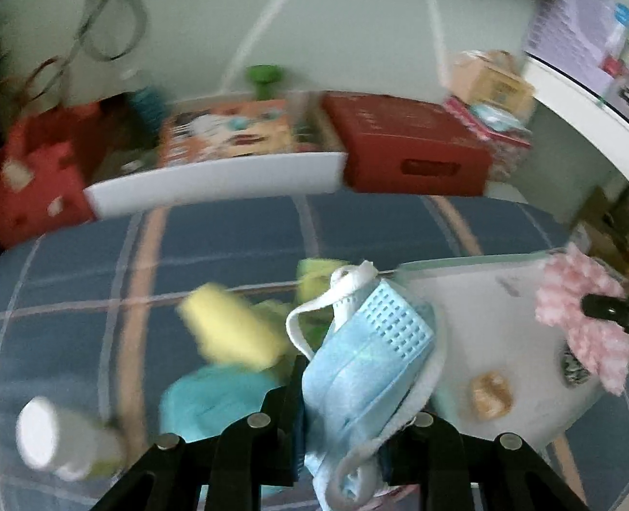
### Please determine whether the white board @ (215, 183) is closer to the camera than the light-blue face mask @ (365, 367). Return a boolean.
false

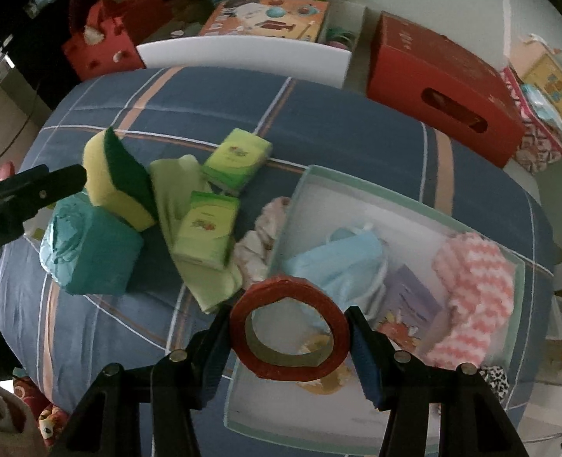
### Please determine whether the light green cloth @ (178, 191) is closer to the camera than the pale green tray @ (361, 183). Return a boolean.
false

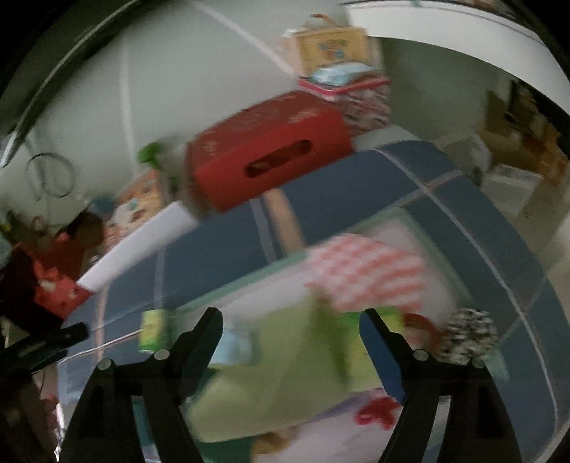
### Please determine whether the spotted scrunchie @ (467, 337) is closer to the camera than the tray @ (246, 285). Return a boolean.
true

